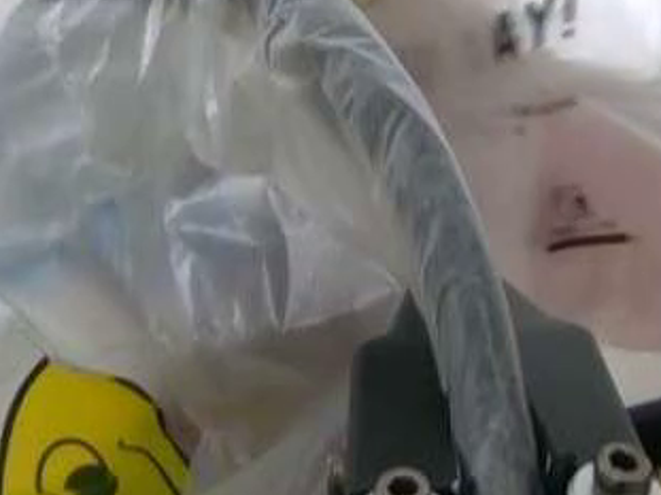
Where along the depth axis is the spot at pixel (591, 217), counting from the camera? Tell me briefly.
Maybe 0.280 meters.

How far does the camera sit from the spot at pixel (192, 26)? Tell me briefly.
Roughly 0.143 meters.

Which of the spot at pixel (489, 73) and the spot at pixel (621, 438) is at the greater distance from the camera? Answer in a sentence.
I think the spot at pixel (489, 73).

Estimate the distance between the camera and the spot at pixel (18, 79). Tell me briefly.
0.161 meters or so.

